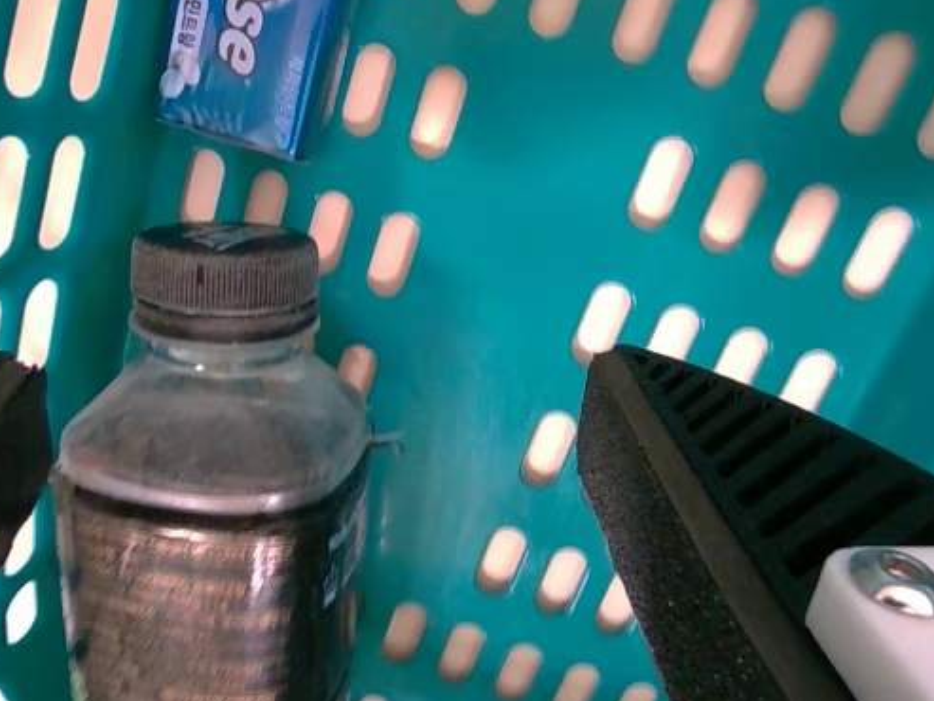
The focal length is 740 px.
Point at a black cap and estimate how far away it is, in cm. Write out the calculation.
Pixel: (207, 281)
Edge pixels: (131, 283), (317, 283)
Size in pixels = 317 − 131 = 186 px
Actual size ≈ 3.8 cm
Depth = focal length × actual size / size in pixels = 740 × 3.8 / 186 = 15.1 cm
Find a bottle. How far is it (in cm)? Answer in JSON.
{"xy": [211, 474], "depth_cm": 14.4}
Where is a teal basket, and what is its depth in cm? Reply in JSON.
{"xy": [654, 101], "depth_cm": 17.2}
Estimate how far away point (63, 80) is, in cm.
14.9
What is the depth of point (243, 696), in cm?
15.4
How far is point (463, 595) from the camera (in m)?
0.21
